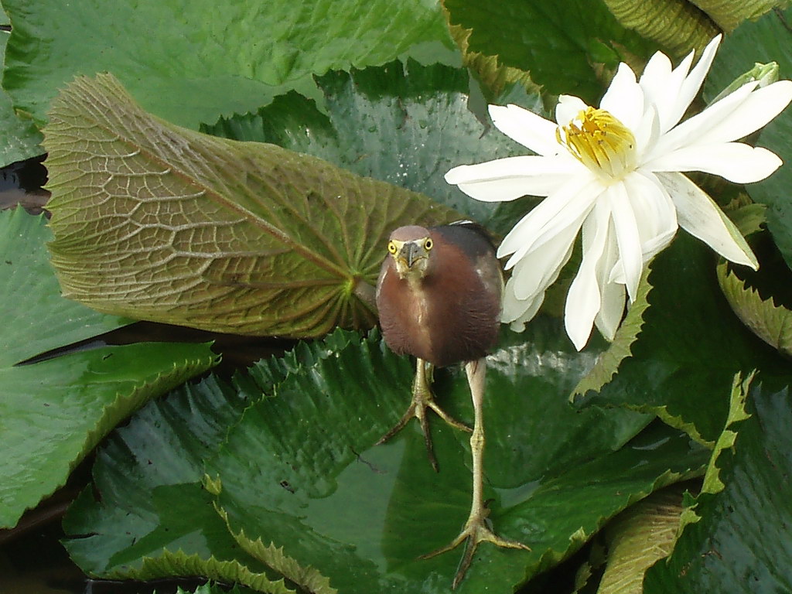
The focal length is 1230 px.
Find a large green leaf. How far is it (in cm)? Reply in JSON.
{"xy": [213, 224], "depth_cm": 70.8}
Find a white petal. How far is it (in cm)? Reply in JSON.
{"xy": [588, 278], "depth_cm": 60.9}
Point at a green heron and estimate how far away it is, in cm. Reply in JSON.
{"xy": [443, 332], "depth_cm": 64.7}
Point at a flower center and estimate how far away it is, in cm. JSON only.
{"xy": [599, 142], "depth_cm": 59.9}
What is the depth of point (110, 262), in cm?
71.7
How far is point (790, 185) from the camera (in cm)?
68.1
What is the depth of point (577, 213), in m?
0.61
